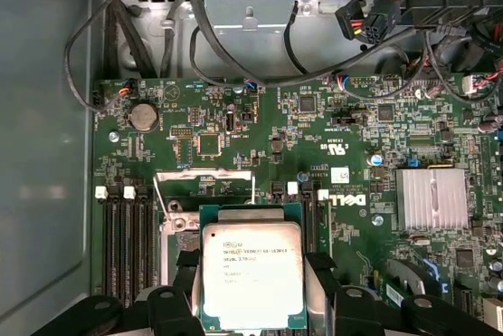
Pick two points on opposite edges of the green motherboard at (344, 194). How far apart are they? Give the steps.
Real span ≈ 29.3 cm
Edge pixels: (95, 188), (500, 198)
Apparent span = sqrt((500 - 95)^2 + (198 - 188)^2) = 405 px
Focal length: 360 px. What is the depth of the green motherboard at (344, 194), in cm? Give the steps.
Distance = focal length * real span / apparent span = 360 * 29.3 / 405 = 26.0 cm
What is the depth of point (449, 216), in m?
0.249
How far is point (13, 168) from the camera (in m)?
0.180
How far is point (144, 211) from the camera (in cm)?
26.2
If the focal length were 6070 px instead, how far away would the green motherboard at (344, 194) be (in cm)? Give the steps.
Distance = focal length * real span / apparent span = 6070 * 29.3 / 405 = 439.1 cm
